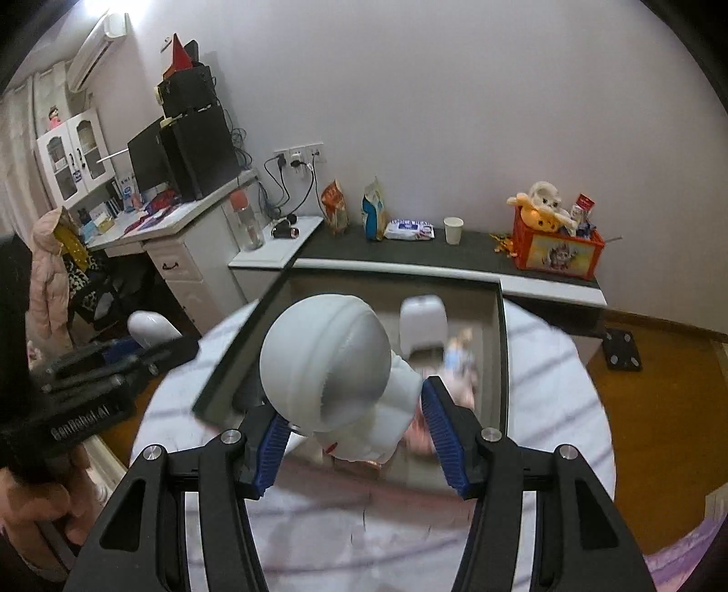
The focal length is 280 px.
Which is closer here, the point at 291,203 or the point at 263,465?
the point at 263,465

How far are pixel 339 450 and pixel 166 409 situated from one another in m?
0.318

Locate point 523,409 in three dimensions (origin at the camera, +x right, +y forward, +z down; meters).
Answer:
(0.165, 0.234, 0.097)

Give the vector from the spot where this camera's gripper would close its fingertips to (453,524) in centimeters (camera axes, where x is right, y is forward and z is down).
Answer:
(7.8, 4.5, 13.9)

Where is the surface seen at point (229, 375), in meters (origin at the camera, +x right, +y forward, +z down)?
(-0.142, 0.280, 0.069)

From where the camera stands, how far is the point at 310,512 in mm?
201

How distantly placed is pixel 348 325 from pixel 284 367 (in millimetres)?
22

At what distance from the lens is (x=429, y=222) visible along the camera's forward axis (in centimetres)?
111.1

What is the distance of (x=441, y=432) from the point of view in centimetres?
8.7

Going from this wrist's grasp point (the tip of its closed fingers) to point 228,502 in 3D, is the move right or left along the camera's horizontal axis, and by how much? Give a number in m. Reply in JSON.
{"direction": "left", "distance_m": 0.031}

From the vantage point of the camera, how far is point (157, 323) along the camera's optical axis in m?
0.139

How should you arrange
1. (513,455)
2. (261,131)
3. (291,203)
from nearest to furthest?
(513,455) → (261,131) → (291,203)

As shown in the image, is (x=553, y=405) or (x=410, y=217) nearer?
(x=553, y=405)

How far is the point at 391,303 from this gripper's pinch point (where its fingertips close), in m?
0.236

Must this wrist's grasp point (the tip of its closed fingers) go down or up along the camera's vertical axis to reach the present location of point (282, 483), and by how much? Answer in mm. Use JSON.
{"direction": "down", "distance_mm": 124}

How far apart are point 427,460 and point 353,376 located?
0.188m

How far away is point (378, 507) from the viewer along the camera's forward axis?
0.198m

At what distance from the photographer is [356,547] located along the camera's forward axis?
6.79 inches

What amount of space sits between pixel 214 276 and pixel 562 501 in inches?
46.90

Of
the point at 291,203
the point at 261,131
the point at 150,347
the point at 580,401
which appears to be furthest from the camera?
the point at 291,203

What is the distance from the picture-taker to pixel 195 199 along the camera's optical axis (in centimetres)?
94.3

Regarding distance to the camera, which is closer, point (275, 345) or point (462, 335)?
point (275, 345)

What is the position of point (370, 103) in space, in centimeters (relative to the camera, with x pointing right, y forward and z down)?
(4.3, 82.4, -76.9)

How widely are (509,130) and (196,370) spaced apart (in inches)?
44.05

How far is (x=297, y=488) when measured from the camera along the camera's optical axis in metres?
0.218

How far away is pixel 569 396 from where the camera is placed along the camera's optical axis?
0.745 feet

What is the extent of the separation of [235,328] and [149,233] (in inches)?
34.39
